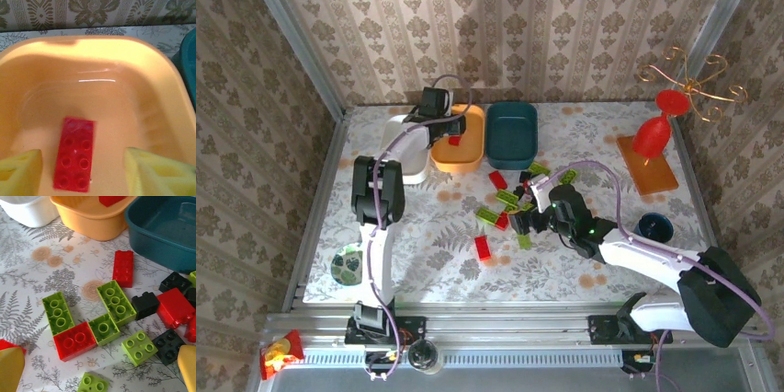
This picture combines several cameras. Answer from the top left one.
Query: Out of the orange container located at (x=119, y=102) and the flat red lego located at (x=74, y=154), which is closer to the end effector? Tell me briefly.
Result: The flat red lego is closer.
